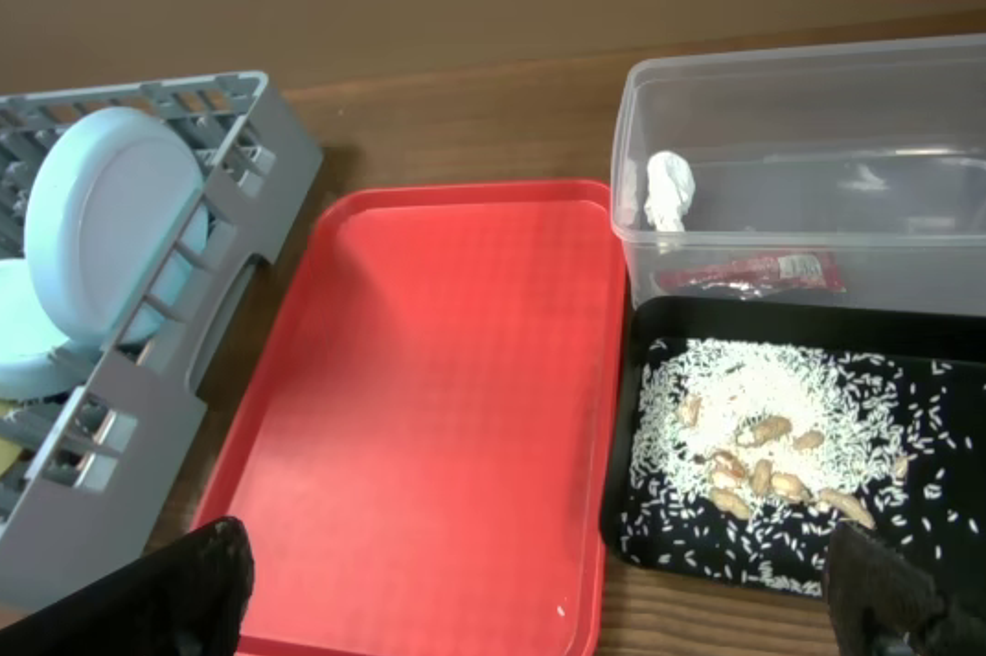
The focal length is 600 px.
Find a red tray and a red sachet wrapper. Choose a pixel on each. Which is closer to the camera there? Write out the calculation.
Red tray: at (409, 471), depth ~ 43.3 cm
Red sachet wrapper: at (777, 272), depth ~ 37.9 cm
Comparison: 37.9 < 43.3
Answer: red sachet wrapper
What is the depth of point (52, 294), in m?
0.382
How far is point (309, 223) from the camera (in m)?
0.601
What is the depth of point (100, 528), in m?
0.412
